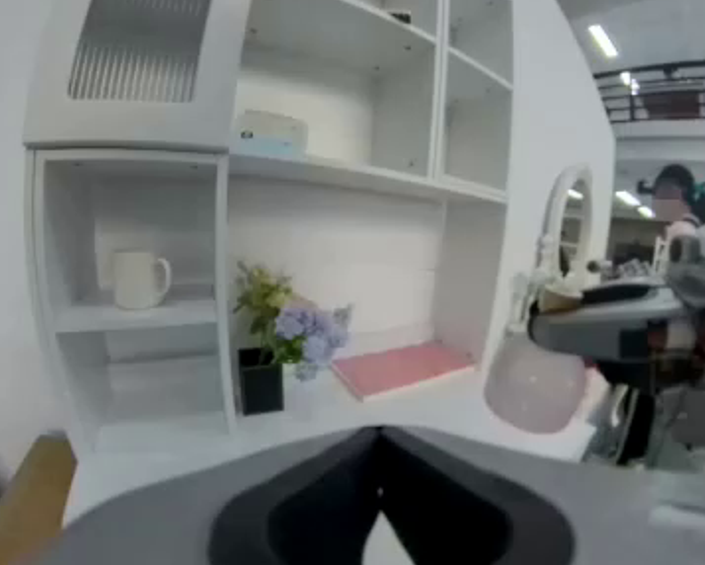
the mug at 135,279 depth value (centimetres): 45.5
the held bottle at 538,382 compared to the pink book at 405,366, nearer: held bottle
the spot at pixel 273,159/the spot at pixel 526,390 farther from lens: spot at pixel 273,159
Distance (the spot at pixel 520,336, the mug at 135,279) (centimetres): 56.5
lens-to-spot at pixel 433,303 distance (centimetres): 110.6
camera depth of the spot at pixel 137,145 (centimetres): 36.0
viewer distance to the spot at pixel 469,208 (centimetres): 94.3
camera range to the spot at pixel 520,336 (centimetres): 20.4
